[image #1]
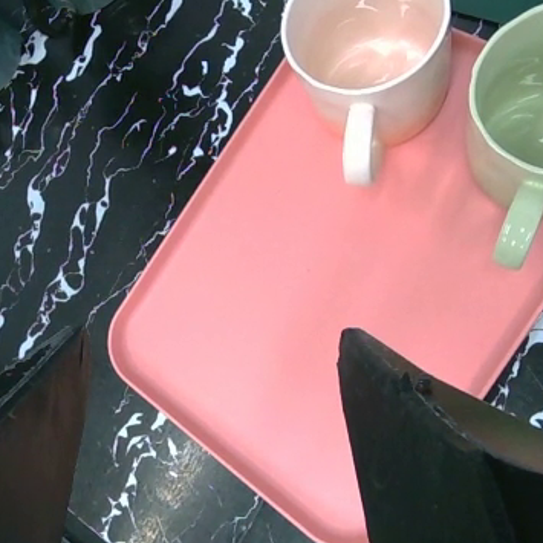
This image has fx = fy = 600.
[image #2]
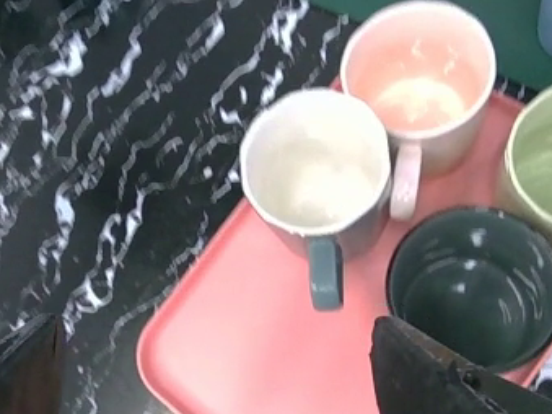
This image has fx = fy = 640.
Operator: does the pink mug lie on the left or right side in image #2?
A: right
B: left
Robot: A
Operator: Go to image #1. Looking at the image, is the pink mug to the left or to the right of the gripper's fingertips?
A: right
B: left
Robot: A
